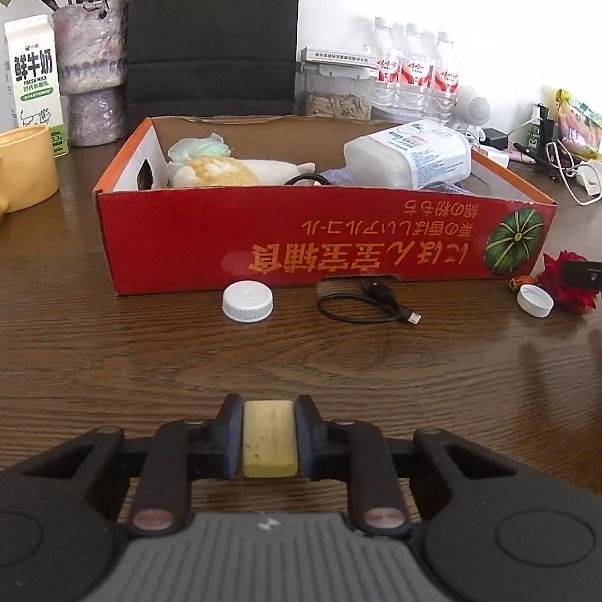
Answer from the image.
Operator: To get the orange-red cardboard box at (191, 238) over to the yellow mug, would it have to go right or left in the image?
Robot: left
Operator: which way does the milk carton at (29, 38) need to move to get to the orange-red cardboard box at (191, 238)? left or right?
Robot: right
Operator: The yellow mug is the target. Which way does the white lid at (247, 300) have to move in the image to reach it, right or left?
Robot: left
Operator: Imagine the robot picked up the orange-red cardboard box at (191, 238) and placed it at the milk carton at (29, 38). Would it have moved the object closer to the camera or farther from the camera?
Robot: farther
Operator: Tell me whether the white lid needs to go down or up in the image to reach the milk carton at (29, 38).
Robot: up
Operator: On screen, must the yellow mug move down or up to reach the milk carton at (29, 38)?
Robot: up
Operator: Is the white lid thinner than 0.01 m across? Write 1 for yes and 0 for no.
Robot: 0
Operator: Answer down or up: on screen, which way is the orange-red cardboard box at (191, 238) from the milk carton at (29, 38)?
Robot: down
